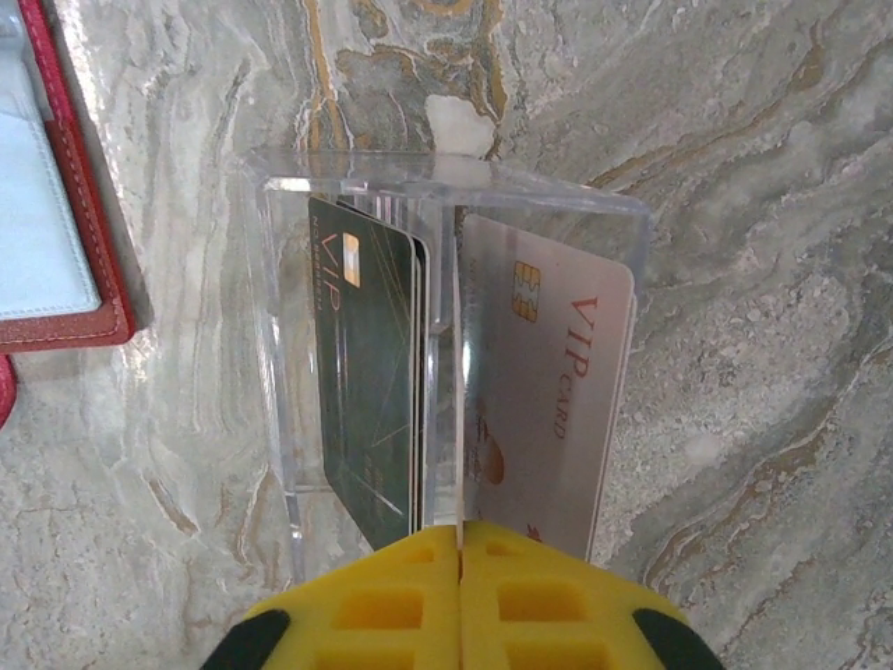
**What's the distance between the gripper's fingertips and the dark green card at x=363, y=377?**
Approximately 0.041 metres.

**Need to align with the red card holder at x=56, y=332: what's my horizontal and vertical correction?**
Left: 0.109 metres; up: 0.009 metres.

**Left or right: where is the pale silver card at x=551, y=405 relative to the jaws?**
Right.

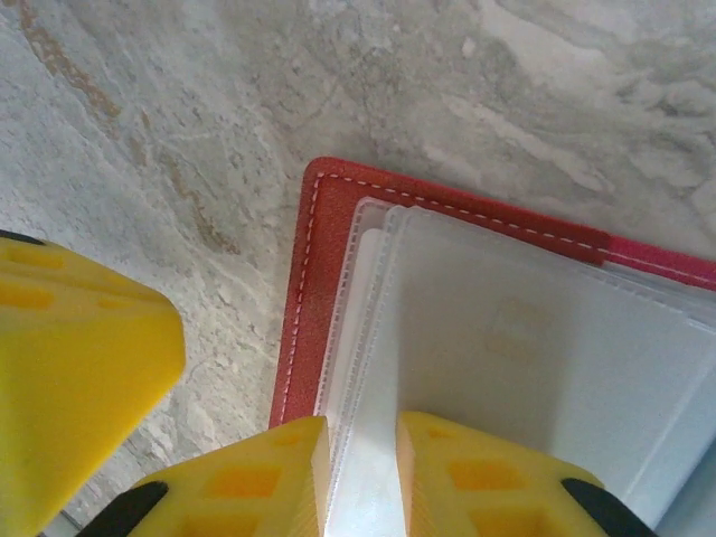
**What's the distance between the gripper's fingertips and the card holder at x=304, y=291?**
Approximately 0.034 metres.

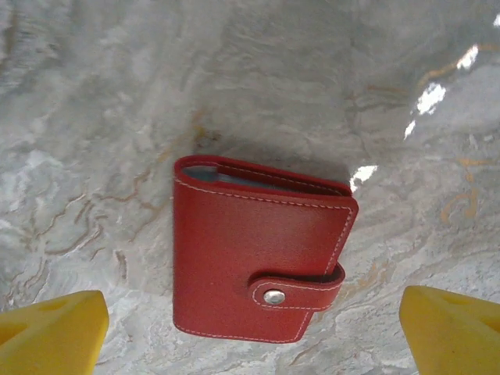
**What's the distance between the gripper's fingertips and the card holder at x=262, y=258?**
Approximately 0.038 metres.

